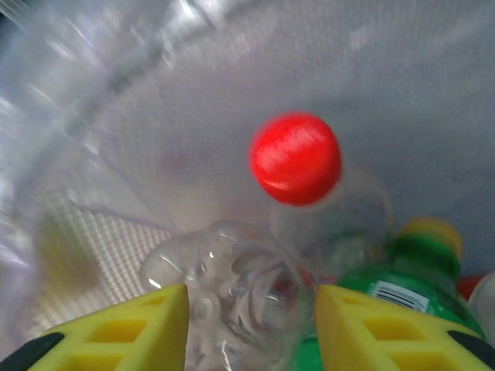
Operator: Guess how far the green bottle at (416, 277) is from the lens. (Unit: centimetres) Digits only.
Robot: 12
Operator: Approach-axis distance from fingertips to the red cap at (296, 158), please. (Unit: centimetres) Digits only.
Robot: 2
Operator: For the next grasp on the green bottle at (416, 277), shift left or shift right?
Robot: right
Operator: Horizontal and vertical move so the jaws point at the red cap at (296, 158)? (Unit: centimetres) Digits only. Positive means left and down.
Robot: -1, -4
